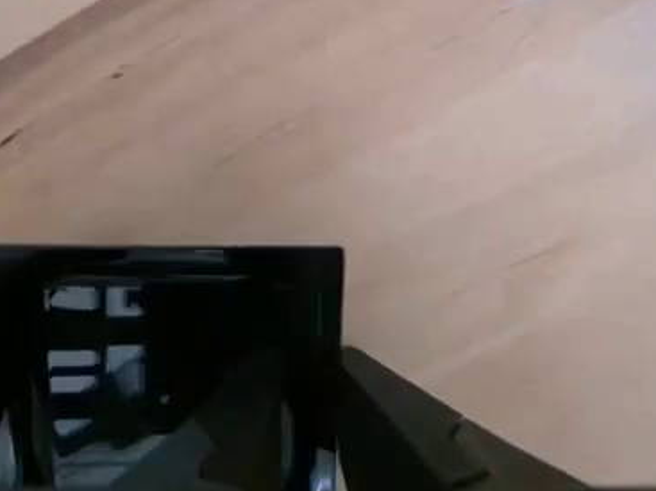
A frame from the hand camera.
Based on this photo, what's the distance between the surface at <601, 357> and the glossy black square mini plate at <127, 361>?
I get 3.7 in.
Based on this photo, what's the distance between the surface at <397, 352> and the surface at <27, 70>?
I get 3.5 in.
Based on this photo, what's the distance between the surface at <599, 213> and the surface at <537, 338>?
I get 1.1 in.
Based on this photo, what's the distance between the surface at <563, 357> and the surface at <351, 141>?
I get 2.4 in.
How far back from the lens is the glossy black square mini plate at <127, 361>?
It's roughly 3.7 in from the lens.
